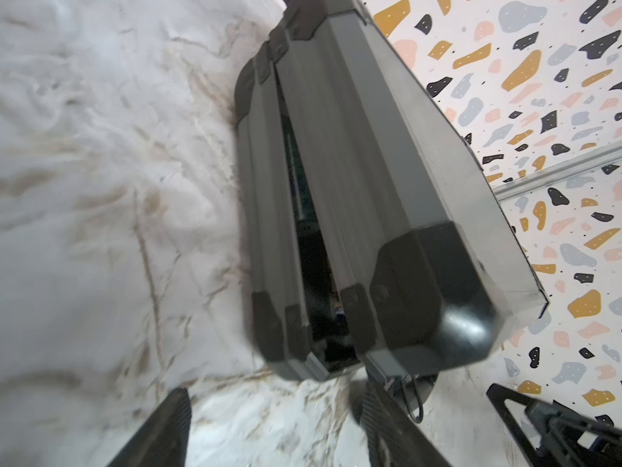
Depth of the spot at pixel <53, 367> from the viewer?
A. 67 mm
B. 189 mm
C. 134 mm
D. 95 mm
D.
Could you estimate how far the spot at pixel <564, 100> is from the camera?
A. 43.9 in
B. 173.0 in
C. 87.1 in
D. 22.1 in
D.
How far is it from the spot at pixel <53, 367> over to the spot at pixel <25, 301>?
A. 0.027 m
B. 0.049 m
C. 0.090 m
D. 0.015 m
A.
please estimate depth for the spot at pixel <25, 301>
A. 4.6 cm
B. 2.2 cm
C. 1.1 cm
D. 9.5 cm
D.
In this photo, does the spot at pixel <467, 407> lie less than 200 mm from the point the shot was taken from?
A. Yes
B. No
B.
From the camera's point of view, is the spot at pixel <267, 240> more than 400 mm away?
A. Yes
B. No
B.
